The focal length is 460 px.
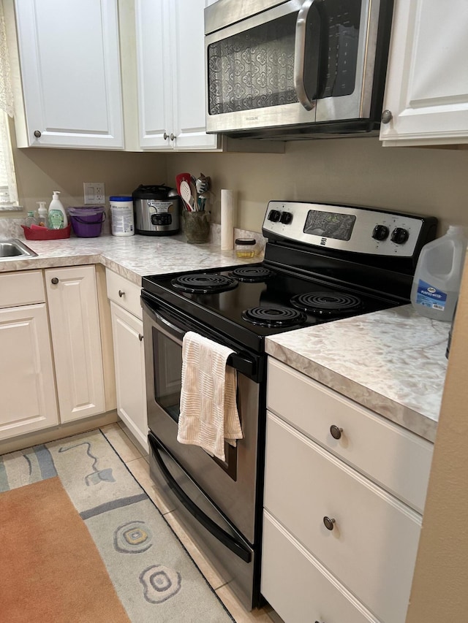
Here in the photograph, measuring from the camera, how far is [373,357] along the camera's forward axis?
3.24 feet

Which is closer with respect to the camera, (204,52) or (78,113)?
(204,52)

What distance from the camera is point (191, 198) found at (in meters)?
2.33

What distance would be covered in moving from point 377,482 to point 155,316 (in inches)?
37.8

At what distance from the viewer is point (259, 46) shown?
1.41 meters

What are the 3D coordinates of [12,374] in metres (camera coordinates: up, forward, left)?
(-0.28, 2.03, 0.98)

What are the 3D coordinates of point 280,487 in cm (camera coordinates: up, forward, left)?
(-44, 115, -12)

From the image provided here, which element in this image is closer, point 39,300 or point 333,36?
point 333,36

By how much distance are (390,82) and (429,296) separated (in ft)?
1.81

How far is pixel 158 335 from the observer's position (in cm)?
166

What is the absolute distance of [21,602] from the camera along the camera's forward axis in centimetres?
142

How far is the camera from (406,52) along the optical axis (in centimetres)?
103

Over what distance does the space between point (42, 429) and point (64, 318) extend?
1.81 feet

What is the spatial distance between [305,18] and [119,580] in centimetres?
173

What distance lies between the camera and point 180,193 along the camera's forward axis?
235 centimetres

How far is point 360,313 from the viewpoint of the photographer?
4.22ft

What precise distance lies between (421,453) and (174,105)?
5.80 ft

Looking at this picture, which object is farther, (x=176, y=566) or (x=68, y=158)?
(x=68, y=158)

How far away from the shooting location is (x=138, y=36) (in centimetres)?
219

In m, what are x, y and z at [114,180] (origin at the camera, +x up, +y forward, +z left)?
(0.78, 2.72, 0.71)

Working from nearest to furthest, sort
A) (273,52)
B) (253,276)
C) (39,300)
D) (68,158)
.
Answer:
(273,52)
(253,276)
(39,300)
(68,158)

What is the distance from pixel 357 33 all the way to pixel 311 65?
14 centimetres

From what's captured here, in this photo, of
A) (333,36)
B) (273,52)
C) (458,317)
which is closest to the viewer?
(458,317)
